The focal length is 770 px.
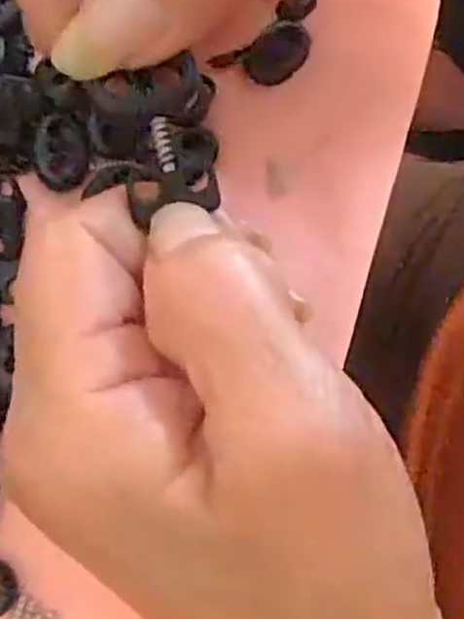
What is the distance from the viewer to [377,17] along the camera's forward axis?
0.745 feet

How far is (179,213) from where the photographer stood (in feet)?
0.48

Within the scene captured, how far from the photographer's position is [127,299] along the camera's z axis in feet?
0.46

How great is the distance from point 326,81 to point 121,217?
0.10 m

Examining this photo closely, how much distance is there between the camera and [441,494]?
0.976ft

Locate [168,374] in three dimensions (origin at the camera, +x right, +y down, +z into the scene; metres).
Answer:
(-0.011, 0.011, 0.131)

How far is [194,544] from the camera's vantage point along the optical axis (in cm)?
12.0

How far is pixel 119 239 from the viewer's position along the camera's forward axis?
0.14 meters

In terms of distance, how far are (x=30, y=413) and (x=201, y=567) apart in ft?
0.12

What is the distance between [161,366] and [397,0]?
153 mm

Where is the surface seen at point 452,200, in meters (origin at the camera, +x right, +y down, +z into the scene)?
(0.116, -0.058, 0.407)

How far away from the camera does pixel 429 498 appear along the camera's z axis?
299mm

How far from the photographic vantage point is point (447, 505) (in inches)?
11.58

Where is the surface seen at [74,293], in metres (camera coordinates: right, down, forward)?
(-0.027, -0.003, 0.134)

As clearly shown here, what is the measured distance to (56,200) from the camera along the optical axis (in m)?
0.21
